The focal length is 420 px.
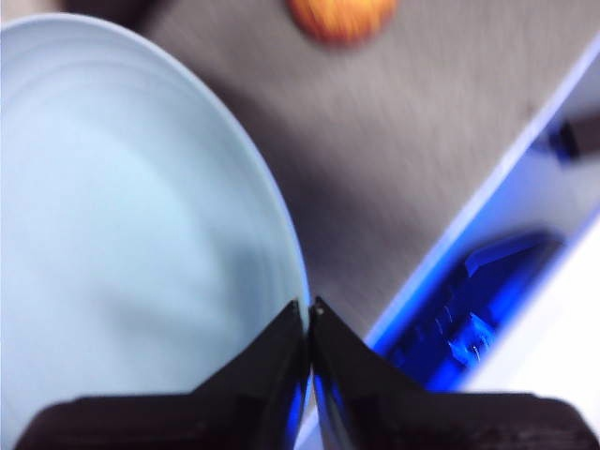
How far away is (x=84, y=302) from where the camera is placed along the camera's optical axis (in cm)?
18.5

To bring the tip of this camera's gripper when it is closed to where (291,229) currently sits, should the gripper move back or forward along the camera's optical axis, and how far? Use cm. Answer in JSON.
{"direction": "forward", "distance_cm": 2.8}

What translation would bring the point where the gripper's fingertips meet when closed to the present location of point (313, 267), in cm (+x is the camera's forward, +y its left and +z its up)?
(14.6, -0.4, -0.1)

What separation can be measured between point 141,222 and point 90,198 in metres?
0.02

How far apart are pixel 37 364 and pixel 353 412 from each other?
182 millimetres

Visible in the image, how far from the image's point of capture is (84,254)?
181 millimetres

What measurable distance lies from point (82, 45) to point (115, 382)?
0.14 m

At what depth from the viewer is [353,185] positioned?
11.18 inches

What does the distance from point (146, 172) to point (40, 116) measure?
5.0 centimetres

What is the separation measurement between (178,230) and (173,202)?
1.1cm

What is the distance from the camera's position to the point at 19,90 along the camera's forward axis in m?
0.17

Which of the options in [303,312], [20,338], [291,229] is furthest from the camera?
[20,338]

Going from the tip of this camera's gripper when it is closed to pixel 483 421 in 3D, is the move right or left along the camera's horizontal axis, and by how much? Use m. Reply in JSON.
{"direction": "right", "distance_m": 0.022}

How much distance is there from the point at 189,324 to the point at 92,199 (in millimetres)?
65

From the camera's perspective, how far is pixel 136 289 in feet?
0.58

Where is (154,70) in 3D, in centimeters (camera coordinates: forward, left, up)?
(15.9, 5.7, 5.7)

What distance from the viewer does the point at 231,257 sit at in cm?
16.8

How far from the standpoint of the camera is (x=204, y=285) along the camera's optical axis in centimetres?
17.1

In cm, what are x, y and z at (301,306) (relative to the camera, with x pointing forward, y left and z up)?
(12.1, 0.2, -2.3)

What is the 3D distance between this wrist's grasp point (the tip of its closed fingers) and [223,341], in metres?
0.05

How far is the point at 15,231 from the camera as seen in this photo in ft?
0.61

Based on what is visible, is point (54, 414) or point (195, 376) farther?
point (195, 376)

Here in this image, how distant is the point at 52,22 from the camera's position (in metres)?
0.15

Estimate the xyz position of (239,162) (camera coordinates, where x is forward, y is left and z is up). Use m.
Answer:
(0.160, 0.025, 0.024)

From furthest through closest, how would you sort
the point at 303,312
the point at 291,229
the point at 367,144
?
the point at 367,144, the point at 291,229, the point at 303,312

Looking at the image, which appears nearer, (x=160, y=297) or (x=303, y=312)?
(x=303, y=312)
